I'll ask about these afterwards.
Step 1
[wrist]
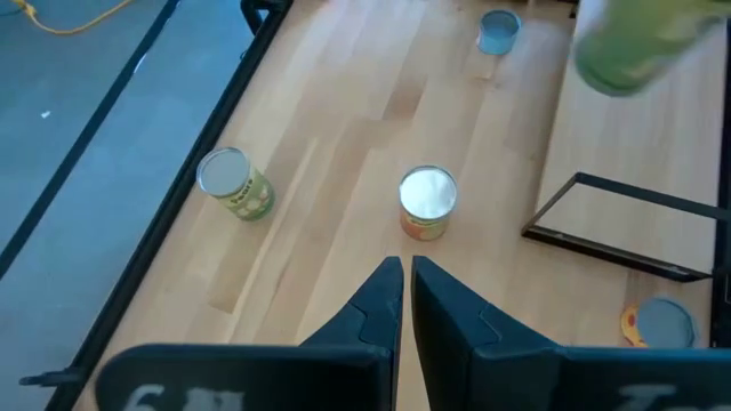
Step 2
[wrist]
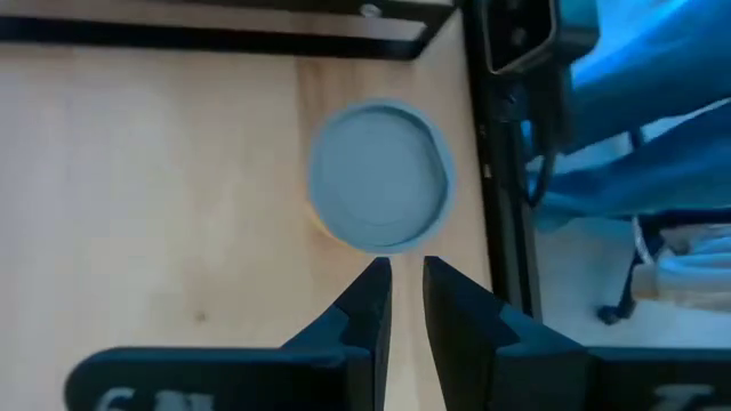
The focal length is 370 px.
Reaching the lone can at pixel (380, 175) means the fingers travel 5 millimetres to the left, 16 millimetres up and 54 millimetres forward.
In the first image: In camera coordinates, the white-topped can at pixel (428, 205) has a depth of 421 millimetres.
